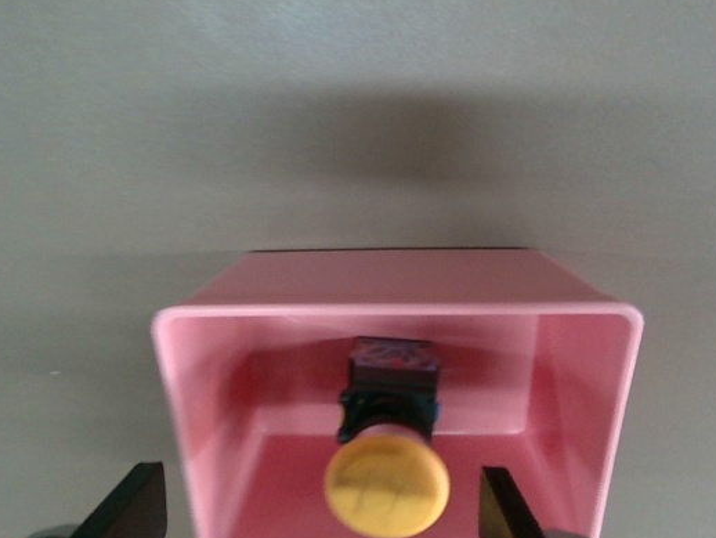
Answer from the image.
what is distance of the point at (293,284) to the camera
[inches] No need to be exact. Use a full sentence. Measured from the camera, the point at (293,284) is 7 inches away.
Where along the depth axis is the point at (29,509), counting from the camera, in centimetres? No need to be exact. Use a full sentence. From the lens, the point at (29,509) is about 28 centimetres away.
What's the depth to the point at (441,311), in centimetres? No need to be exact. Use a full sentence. From where the picture was taken, the point at (441,311) is about 16 centimetres away.
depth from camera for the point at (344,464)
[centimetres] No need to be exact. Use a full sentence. The distance between the lens and the point at (344,464) is 16 centimetres.
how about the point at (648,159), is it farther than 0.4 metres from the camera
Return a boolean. False
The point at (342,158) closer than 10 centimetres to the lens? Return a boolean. False
